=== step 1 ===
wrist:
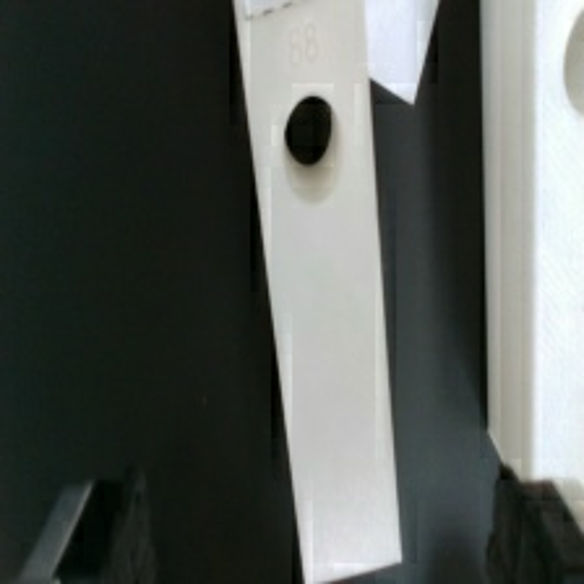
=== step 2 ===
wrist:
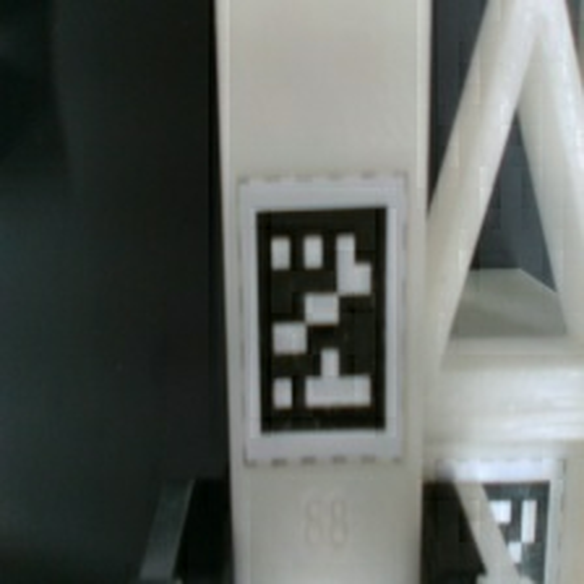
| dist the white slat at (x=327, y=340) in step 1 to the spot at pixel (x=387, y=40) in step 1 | 0.057 m |
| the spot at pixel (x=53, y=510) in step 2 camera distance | 0.199 m |
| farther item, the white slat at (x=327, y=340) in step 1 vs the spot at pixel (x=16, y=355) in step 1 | the spot at pixel (x=16, y=355) in step 1 |
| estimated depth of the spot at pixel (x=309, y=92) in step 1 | 0.103 m |
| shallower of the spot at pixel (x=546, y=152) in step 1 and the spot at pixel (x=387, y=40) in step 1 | the spot at pixel (x=546, y=152) in step 1 |
